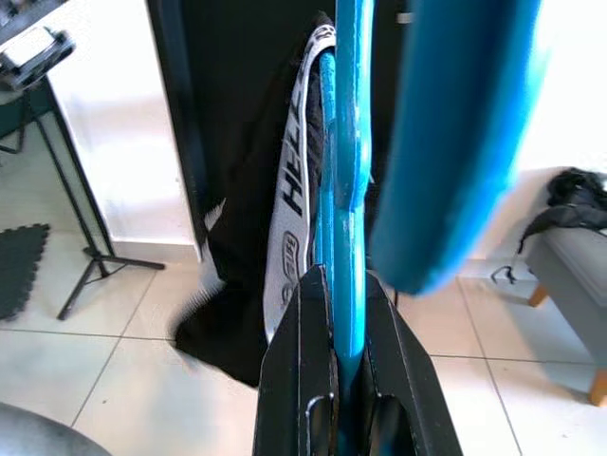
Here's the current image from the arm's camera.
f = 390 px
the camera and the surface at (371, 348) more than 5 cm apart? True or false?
true

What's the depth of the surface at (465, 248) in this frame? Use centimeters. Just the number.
7.1

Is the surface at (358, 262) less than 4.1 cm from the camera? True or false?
false

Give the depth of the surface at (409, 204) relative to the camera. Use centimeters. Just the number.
7.2

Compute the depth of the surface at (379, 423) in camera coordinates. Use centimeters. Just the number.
6.5

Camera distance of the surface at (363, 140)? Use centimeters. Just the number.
6.9

